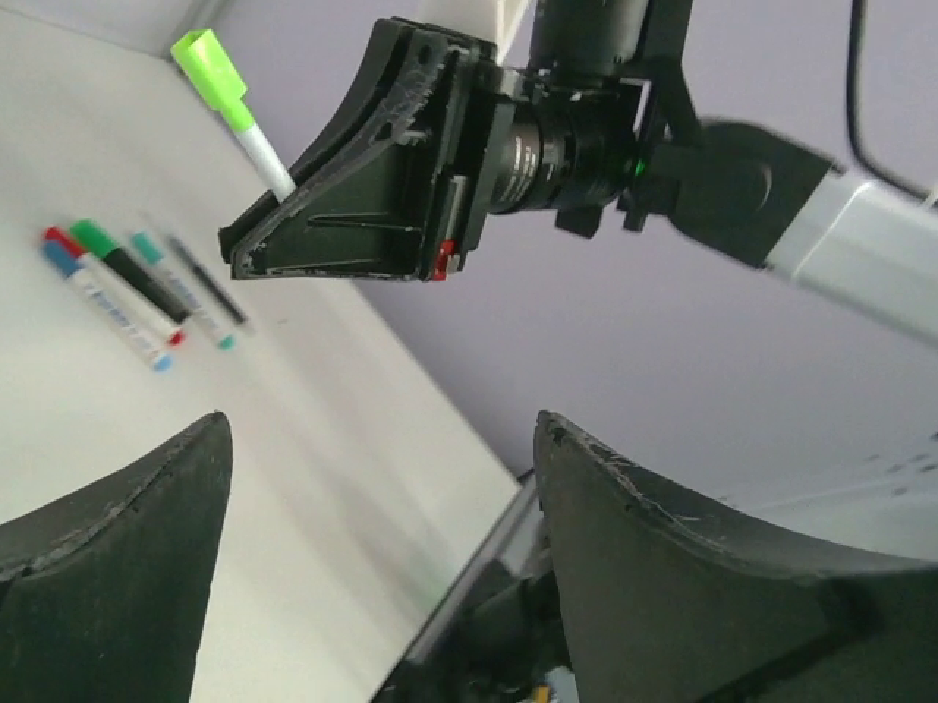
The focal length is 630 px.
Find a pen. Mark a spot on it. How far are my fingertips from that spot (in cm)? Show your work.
Where the fingertips would meet: at (383, 429), depth ≈ 14.9 cm
Pen: at (142, 343), depth ≈ 44.7 cm
Ahead = object depth − fingertip depth = 44.7 − 14.9 = 29.8 cm
Right of the fingertips ≈ -17.4 cm
Down from the fingertips ≈ -2.5 cm
Distance = √(ahead² + right² + down²) = √(29.8² + (-17.4)² + (-2.5)²) = 34.6 cm
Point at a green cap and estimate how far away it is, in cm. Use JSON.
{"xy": [202, 59], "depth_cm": 21.1}
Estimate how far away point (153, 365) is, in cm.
44.4
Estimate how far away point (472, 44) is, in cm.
24.5
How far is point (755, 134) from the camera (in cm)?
28.8
